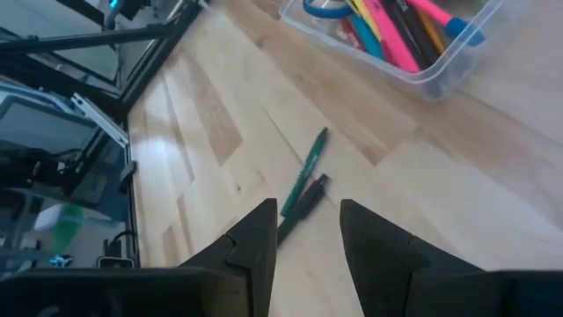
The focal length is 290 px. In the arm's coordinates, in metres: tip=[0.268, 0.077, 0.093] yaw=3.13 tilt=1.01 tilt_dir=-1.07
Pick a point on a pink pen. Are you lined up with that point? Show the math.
Pink pen: pixel (403, 57)
Spot straight below the gripper: (405, 250)
Error right in the picture ≈ 0.033 m
Error up in the picture ≈ 0.129 m
Picture right, in the arm's axes = (cos(yaw), sin(yaw)) = (cos(3.13), sin(3.13)) = (-1.000, 0.012)
Picture up, in the arm's axes = (-sin(yaw), cos(yaw)) = (-0.012, -1.000)
Move = error right × picture right + error up × picture up = 0.033 × (-1.000, 0.012) + 0.129 × (-0.012, -1.000) = (-0.035, -0.129) m
Target = tip + move = (0.268, 0.077) + (-0.035, -0.129) = (0.233, -0.052) m
Length of the move = √((-0.035)² + (-0.129)²) = 0.134 m
Lined up (within 0.02 m)? 0.134 ≥ 0.02, so no
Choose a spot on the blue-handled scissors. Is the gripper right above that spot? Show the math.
Blue-handled scissors: pixel (339, 12)
Spot straight below the gripper: (405, 250)
Error right in the picture ≈ -0.012 m
Error up in the picture ≈ 0.218 m
Picture right, in the arm's axes = (cos(yaw), sin(yaw)) = (cos(3.13), sin(3.13)) = (-1.000, 0.012)
Picture up, in the arm's axes = (-sin(yaw), cos(yaw)) = (-0.012, -1.000)
Move = error right × picture right + error up × picture up = -0.012 × (-1.000, 0.012) + 0.218 × (-0.012, -1.000) = (0.009, -0.218) m
Target = tip + move = (0.268, 0.077) + (0.009, -0.218) = (0.277, -0.141) m
Length of the move = √(0.009² + (-0.218)²) = 0.218 m
Lined up (within 0.02 m)? 0.218 ≥ 0.02, so no
